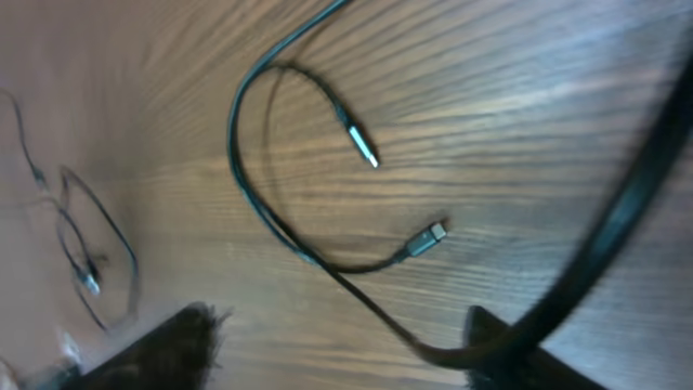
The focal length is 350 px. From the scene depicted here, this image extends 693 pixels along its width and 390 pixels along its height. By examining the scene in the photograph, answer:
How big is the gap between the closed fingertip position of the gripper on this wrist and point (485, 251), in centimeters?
13.0

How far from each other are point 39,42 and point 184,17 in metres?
0.356

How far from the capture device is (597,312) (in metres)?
0.172

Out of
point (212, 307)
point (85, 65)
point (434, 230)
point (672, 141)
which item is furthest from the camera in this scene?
point (85, 65)

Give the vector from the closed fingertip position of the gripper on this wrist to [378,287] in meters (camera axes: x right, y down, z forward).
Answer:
(0.025, 0.031, 0.152)

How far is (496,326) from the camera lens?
0.080 meters

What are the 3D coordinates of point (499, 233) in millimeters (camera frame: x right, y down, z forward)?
(85, 22, 190)

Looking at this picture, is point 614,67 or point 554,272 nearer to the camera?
point 614,67

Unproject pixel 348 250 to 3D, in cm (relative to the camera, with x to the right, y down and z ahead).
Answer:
(0.3, 4.1, 25.5)

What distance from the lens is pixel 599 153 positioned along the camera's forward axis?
15.6cm

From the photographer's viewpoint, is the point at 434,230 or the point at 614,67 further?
the point at 434,230

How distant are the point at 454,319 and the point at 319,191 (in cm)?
12.3

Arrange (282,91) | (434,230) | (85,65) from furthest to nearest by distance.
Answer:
(85,65) → (282,91) → (434,230)

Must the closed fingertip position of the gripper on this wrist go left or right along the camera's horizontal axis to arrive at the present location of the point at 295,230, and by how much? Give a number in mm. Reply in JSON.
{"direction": "left", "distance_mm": 38}

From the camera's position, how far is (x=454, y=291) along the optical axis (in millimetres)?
214

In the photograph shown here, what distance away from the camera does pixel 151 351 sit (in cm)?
6.5

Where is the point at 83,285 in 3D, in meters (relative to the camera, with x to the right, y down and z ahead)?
(-0.477, 0.169, 0.638)

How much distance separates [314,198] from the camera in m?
0.261

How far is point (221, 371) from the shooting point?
41.1 centimetres

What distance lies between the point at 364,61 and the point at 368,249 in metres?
0.123

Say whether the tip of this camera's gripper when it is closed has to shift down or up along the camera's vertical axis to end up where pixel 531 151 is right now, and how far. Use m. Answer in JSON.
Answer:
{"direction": "up", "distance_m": 0.056}

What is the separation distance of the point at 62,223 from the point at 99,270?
0.139 m

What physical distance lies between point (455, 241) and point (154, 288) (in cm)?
42.0

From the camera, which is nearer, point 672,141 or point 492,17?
point 672,141

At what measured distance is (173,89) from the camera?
33.0cm

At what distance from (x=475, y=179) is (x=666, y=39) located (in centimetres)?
9.3

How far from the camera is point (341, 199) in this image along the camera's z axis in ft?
0.809
